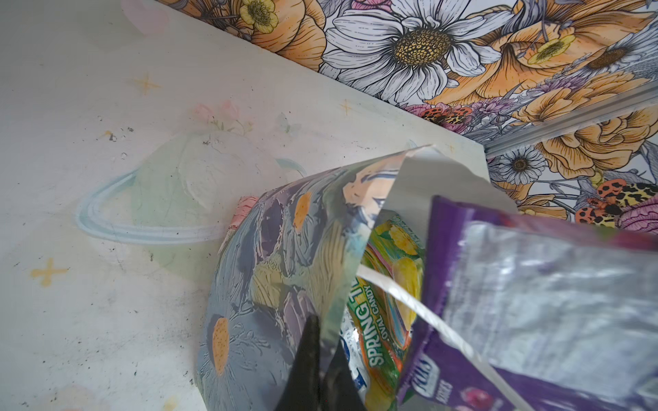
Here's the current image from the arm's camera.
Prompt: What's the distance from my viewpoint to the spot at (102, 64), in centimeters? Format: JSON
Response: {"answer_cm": 27.4}

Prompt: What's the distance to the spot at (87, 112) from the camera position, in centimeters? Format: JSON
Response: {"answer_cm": 25.8}

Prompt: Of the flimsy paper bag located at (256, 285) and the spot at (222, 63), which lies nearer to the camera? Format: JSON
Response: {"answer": "flimsy paper bag located at (256, 285)"}

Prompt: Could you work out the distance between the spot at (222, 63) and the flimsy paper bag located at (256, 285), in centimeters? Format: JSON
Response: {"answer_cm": 33.6}

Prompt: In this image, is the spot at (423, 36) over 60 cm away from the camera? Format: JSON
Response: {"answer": false}

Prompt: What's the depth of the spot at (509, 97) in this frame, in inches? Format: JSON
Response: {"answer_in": 22.6}

